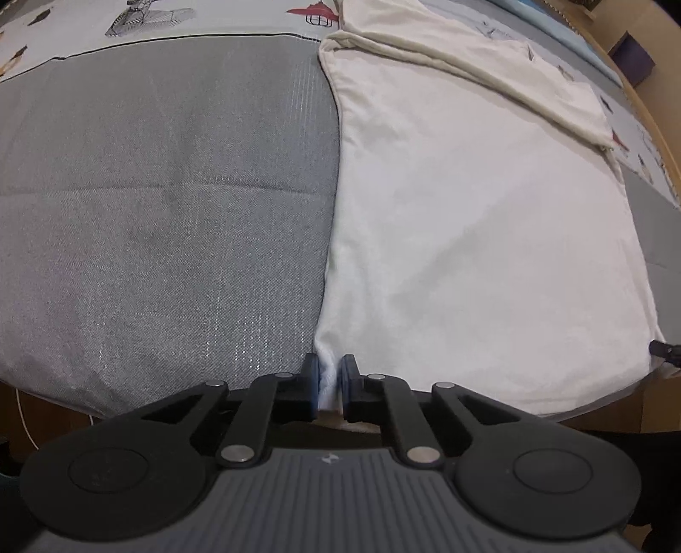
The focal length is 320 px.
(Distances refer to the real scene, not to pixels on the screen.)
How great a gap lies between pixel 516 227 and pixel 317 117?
187 mm

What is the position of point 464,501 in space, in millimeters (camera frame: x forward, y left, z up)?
(45, -24, -40)

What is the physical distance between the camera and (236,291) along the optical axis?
0.579 ft

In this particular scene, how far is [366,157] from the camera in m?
0.22

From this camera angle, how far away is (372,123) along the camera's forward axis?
23.0 cm

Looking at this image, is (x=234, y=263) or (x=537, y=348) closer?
(x=234, y=263)

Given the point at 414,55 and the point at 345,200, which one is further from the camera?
the point at 414,55

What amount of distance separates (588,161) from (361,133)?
0.36m

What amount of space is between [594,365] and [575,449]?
0.25 m

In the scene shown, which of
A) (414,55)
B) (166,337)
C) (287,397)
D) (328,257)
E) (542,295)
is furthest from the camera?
(414,55)

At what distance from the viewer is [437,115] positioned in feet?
0.83

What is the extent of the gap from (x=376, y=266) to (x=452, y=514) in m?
0.16

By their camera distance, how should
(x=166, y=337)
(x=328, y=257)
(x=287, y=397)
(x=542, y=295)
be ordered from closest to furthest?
(x=287, y=397) → (x=166, y=337) → (x=328, y=257) → (x=542, y=295)

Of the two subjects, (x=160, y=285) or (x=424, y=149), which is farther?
(x=424, y=149)

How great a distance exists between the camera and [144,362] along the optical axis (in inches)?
6.06

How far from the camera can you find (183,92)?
20.9 cm

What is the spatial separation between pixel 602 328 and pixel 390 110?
292 mm

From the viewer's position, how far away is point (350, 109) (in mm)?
232

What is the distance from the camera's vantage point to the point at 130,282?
0.16 m

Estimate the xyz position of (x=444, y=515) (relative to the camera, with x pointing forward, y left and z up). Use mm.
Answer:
(42, -19, -40)

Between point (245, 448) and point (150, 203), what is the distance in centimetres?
18.0

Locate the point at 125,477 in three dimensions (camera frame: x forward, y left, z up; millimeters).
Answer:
(45, 41, -38)

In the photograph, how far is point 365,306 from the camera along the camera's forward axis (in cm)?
18.5
